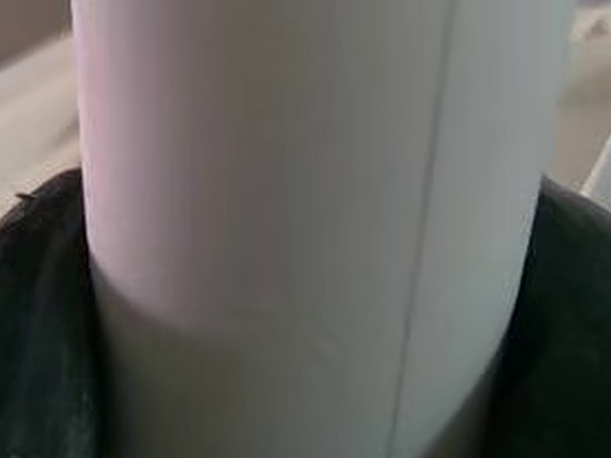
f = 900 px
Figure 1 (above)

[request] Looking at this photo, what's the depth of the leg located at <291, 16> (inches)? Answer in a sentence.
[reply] The leg located at <291, 16> sits about 2.2 in away.
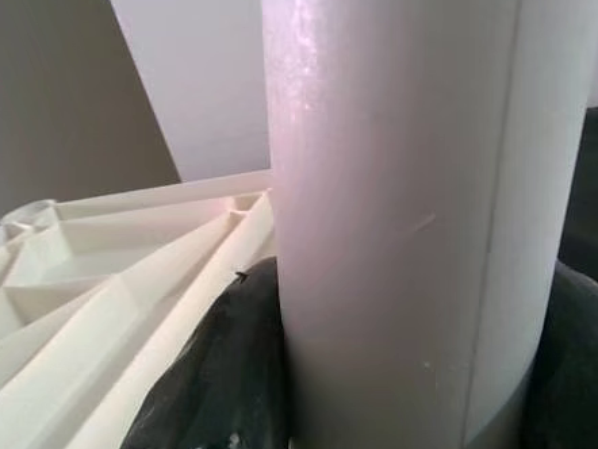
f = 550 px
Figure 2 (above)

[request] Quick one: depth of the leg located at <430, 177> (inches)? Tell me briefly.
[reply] Roughly 2.2 in from the viewpoint.
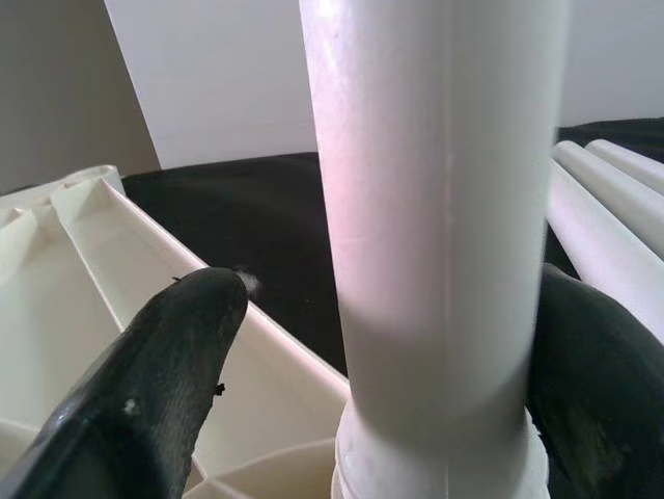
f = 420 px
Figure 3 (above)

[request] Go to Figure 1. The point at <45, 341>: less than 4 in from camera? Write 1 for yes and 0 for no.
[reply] 1
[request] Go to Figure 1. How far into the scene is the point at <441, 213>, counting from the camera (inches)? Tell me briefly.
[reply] Maybe 2.5 in.
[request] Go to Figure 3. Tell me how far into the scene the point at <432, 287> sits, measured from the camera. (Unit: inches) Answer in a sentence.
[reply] It's roughly 2.4 in from the lens.
